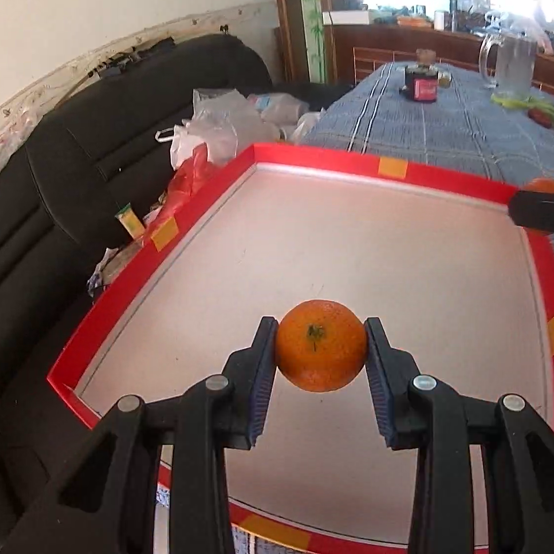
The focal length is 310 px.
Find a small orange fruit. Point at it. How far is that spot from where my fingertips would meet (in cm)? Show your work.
Where the fingertips would meet: at (320, 326), depth: about 13.1 cm
Small orange fruit: at (322, 341), depth: about 9.5 cm
Ahead = object depth - fingertip depth = 9.5 - 13.1 = -3.6 cm
Right of the fingertips: about 0.1 cm
Down from the fingertips: about -0.4 cm
Total distance = sqrt(ahead^2 + right^2 + down^2) = sqrt((-3.6)^2 + 0.1^2 + (-0.4)^2) = 3.6 cm
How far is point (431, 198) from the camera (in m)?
0.247
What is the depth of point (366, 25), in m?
0.967
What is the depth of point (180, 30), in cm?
95.8
